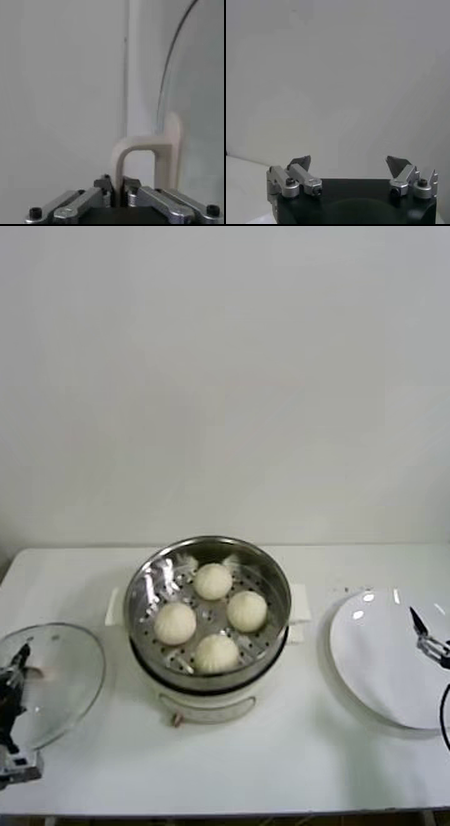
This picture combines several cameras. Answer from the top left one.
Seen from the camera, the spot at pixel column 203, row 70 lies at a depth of 0.27 meters.
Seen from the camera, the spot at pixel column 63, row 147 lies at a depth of 0.57 meters.
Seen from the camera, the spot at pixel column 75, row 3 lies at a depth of 0.53 meters.
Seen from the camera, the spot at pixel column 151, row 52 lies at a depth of 0.42 meters.
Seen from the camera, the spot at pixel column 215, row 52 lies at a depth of 0.26 meters.
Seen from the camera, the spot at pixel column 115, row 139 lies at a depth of 0.59 meters.
